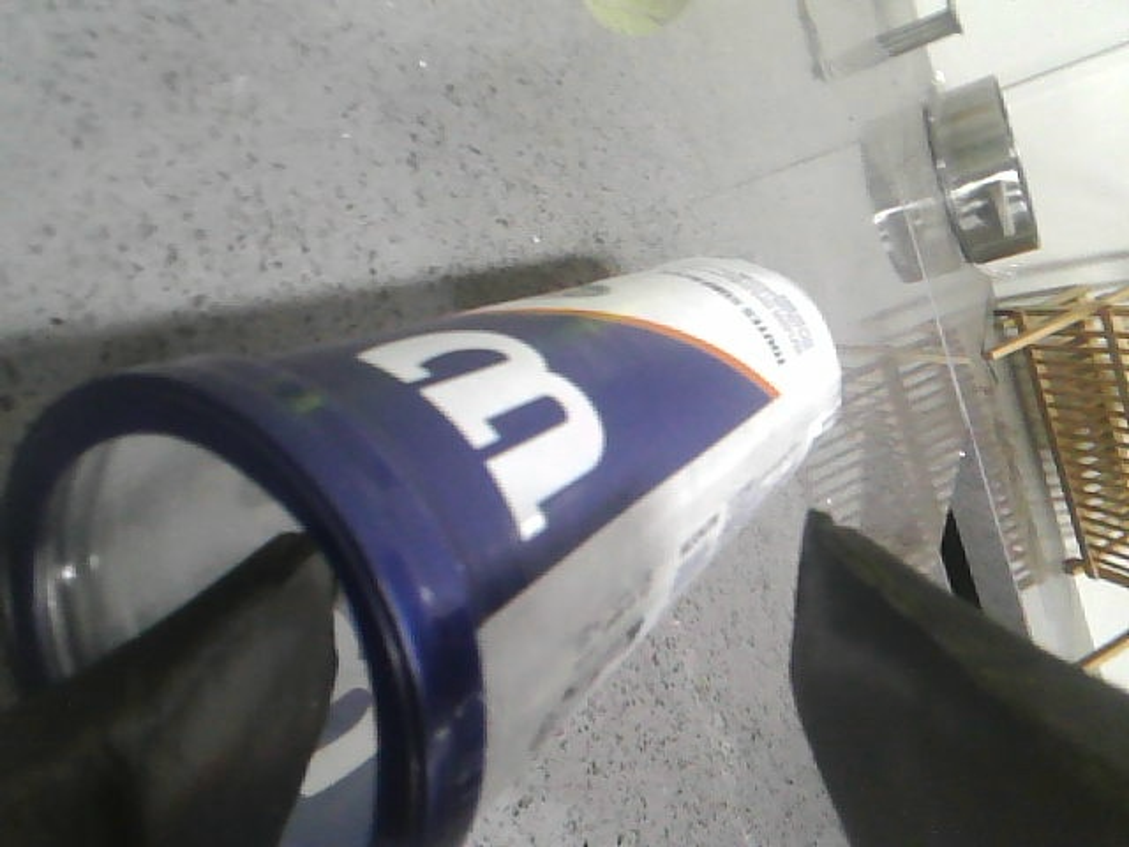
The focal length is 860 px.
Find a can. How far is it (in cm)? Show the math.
Location: (515, 475)
Endpoints: (392, 335), (483, 797)
Span in the image = sqrt((483 - 392)^2 + (797 - 335)^2) = 471 px
Real span: about 6.3 cm
Distance = focal length * real span / span in the image = 860 * 6.3 / 471 = 11.5 cm
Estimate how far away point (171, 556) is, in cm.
13.7
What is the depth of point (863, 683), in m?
0.090
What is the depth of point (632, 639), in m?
0.145
